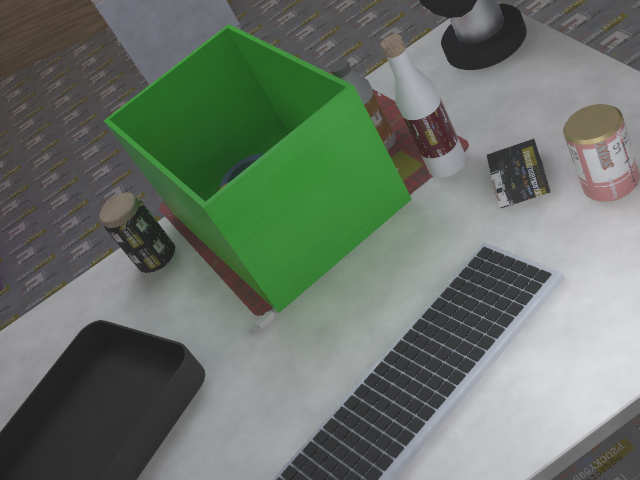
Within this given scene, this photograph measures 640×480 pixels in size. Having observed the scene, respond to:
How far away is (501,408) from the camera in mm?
1066

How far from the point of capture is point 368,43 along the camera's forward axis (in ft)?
9.869

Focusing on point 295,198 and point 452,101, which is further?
point 452,101

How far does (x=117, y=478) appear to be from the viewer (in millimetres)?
1208

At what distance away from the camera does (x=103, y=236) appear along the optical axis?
2893 mm

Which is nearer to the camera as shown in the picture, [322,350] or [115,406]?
[322,350]

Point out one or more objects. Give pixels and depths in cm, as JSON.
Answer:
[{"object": "jar", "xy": [137, 232], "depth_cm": 147.6}, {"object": "bottle", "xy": [423, 112], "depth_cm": 130.4}]

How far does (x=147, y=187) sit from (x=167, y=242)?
149.6 centimetres

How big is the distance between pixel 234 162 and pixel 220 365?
0.450 m

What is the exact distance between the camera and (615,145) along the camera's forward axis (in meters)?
1.150

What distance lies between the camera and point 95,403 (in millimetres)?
1369

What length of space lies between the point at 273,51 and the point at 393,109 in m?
0.255

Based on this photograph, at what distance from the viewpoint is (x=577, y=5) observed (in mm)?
2660

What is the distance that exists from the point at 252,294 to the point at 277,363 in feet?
0.503

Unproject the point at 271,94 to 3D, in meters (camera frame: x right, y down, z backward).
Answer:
(-0.083, -0.248, -1.589)

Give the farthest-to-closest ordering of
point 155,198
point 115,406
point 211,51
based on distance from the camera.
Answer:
point 155,198
point 211,51
point 115,406

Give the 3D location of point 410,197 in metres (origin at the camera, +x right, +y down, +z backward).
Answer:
(0.134, -0.063, -1.379)

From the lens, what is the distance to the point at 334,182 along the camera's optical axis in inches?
50.91
